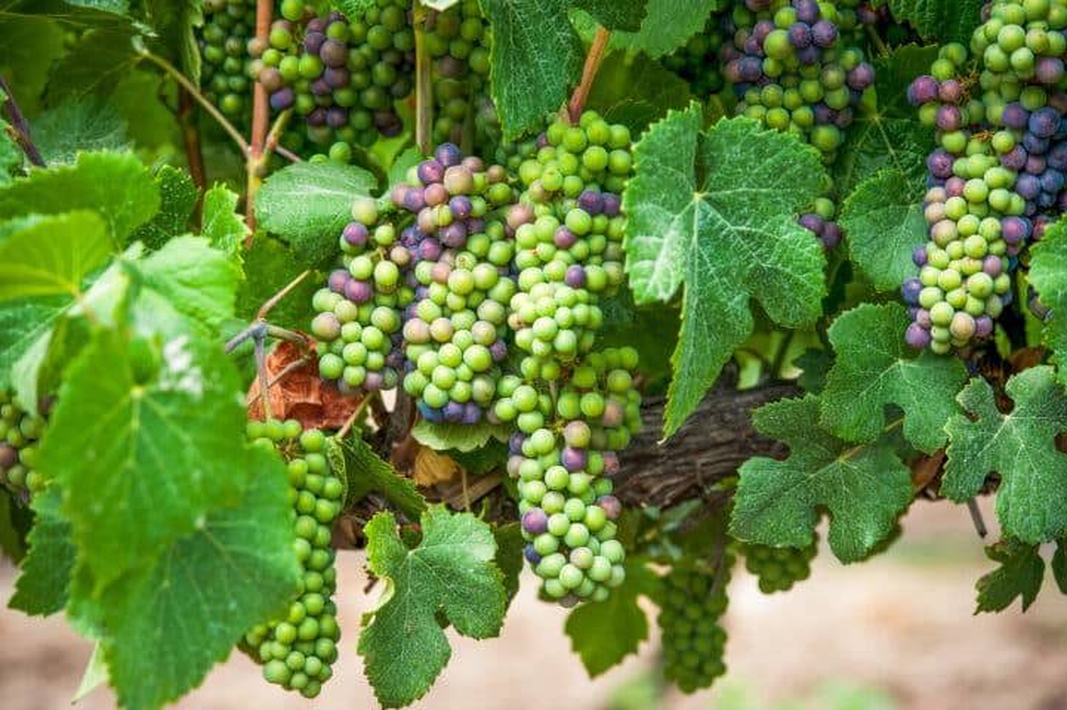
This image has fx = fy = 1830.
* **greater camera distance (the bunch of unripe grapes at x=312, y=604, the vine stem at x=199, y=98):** The vine stem.
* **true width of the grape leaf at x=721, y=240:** 0.09m.
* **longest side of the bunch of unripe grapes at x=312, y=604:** 0.12m.
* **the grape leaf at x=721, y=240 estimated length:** 0.14m.
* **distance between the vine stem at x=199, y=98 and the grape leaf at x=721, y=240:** 0.31m.
